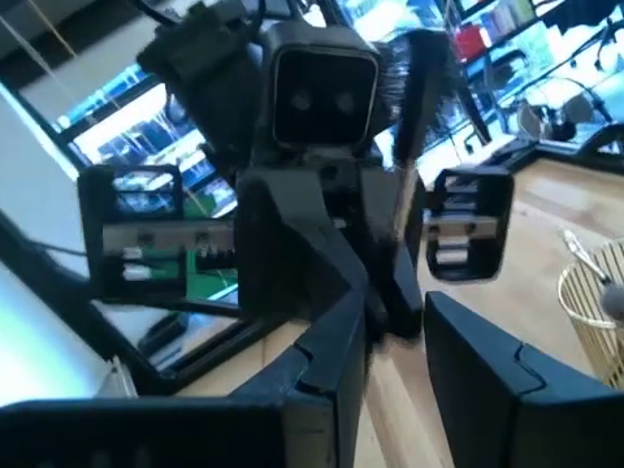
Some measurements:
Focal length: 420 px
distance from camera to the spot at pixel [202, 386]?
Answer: 664 mm.
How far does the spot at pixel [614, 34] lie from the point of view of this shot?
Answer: 3056 mm.
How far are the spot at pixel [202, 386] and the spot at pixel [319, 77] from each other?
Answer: 596 mm.
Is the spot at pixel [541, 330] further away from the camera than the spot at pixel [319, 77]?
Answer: Yes.
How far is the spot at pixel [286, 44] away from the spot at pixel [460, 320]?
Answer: 132 mm.
